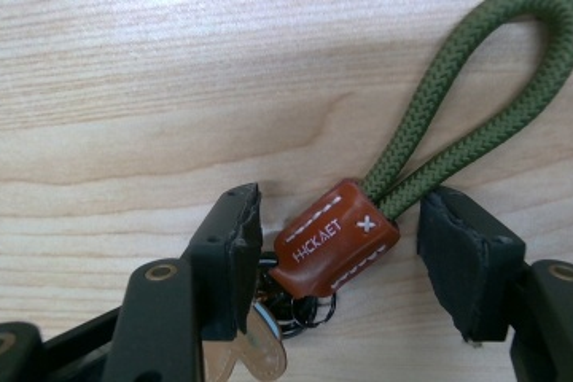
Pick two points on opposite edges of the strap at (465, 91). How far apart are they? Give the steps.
Real size ~ 2.8 cm
Opposite edges: (434, 60), (509, 135)
Apparent size = sqrt((509 - 434)**2 + (135 - 60)**2) = 106 px
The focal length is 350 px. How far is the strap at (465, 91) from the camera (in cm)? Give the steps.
Distance = focal length * real size / apparent size = 350 * 2.8 / 106 = 9.2 cm
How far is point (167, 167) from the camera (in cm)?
10.9
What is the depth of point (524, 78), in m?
0.089
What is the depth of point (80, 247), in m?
0.124
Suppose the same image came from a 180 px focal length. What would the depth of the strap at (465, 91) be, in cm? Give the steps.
Distance = focal length * real size / apparent size = 180 * 2.8 / 106 = 4.8 cm
